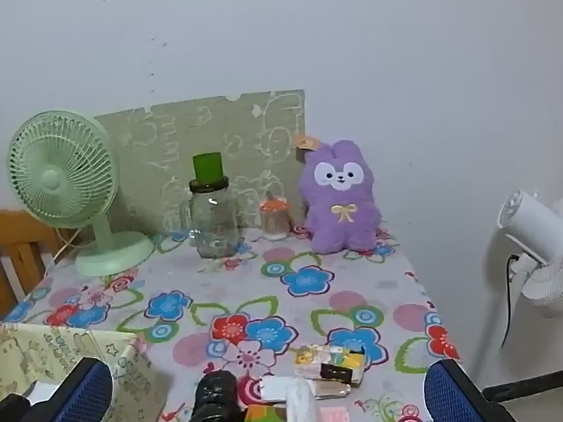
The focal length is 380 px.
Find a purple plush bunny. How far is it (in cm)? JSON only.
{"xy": [337, 176], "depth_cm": 67.1}
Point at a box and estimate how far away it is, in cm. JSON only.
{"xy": [21, 355], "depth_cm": 37.9}
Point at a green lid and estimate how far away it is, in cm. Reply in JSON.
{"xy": [208, 165], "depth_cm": 63.6}
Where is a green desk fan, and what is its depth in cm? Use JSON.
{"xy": [58, 157], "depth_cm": 52.8}
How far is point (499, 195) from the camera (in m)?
0.756
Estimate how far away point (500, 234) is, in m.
0.799
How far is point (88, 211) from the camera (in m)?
0.598
